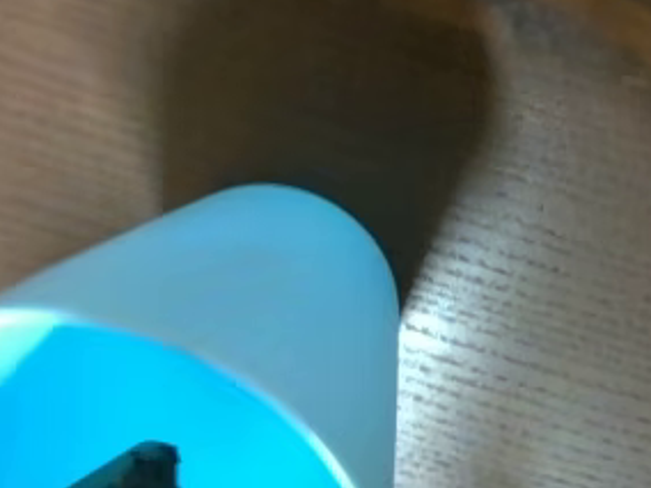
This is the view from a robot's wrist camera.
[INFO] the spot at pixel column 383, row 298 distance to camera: 6.4 in
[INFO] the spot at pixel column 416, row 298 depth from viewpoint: 7.0 in
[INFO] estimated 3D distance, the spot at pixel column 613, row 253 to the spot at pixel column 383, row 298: 2.1 in
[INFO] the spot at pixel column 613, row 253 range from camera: 6.4 in
